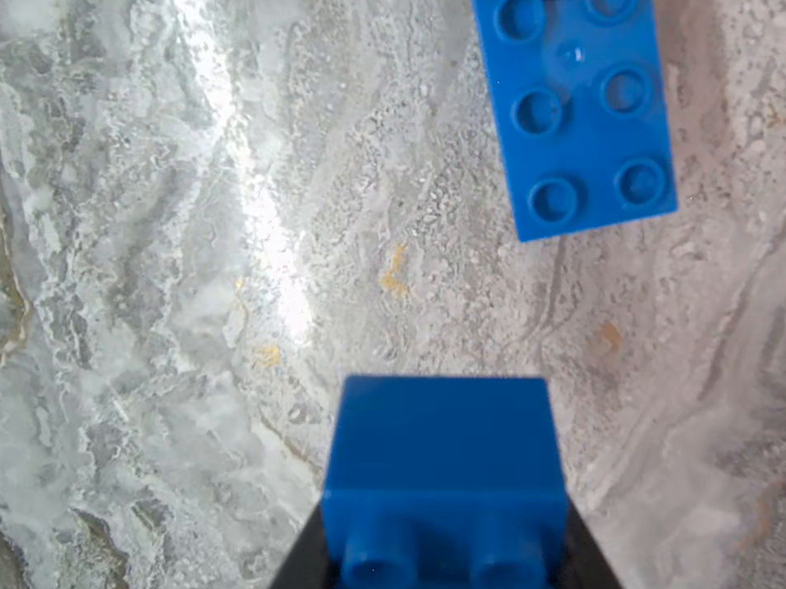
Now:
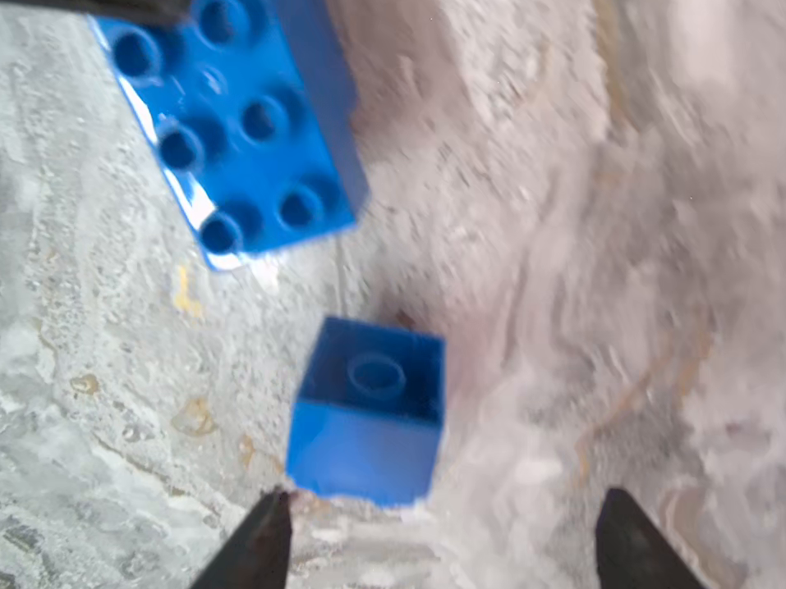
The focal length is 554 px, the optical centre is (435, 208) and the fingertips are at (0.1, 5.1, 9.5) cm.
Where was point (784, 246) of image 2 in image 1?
out of view
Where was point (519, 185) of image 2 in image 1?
[758, 208]
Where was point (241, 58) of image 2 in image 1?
[610, 34]
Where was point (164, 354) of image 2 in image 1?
[355, 334]
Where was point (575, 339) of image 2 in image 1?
[782, 379]
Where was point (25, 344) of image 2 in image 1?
[219, 303]
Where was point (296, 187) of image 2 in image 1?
[642, 164]
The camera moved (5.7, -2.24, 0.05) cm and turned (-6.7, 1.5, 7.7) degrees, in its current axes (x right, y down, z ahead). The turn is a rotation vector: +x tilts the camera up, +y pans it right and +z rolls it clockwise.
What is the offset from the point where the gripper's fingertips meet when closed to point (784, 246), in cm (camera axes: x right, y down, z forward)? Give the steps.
In image 1: out of view, so can't triangulate
Depth ≈ 14.9 cm
Right of the camera = (x - centre x) * depth / focal length = (784 - 435) * 14.9 / 554 = 9.4 cm
Down from the camera = (y - centre y) * depth / focal length = (246 - 208) * 14.9 / 554 = 1.0 cm
From the fingertips = (right, down, depth) - fingertips = (9.4, 1.0, 14.9) - (0.1, 5.1, 9.5) = (9.3, -4.1, 5.4) cm
Would the fingertips close on that exact spot? no
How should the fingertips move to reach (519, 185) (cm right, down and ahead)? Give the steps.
In image 1: (758, 208)
Lens distortion: small
Corrected for the turn = (758, 208) rotated by (6.7, -1.5, -7.7) degrees = (735, 101)
Parallax in x = 735 - 519 = 216 px
Pixels from centre = 735 - 435 = 300 px
Depth = (focal length * move right - pixels from centre * move ahead) / parallax = (554 * 5.7 - 300 * 0.05) / 216 = (3157.8 - 15) / 216 = 3142.8 / 216 = 14.6 cm
Right of the camera = (x - centre x) * depth / focal length = (519 - 435) * 14.6 / 554 = 2.2 cm
Down from the camera = (y - centre y) * depth / focal length = (185 - 208) * 14.6 / 554 = -0.6 cm
From the fingertips = (right, down, depth) - fingertips = (2.2, -0.6, 14.6) - (0.1, 5.1, 9.5) = (2.1, -5.7, 5.1) cm
Would the fingertips close on that exact spot? no
